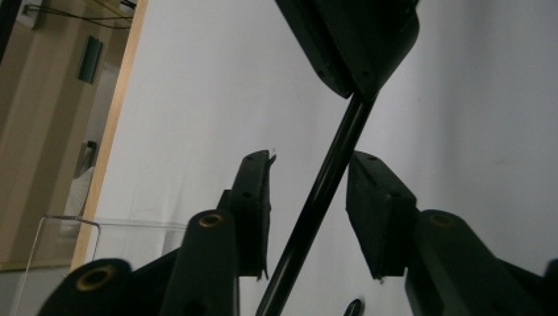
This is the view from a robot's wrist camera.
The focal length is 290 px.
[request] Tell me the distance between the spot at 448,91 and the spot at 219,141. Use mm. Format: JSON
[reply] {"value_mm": 183}
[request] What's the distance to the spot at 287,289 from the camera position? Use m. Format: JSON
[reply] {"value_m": 0.088}
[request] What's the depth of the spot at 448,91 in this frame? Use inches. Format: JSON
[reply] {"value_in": 6.1}
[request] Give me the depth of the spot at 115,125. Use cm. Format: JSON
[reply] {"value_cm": 45.0}
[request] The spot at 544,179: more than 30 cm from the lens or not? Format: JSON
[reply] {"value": false}
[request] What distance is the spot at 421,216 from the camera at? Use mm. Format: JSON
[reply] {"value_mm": 69}
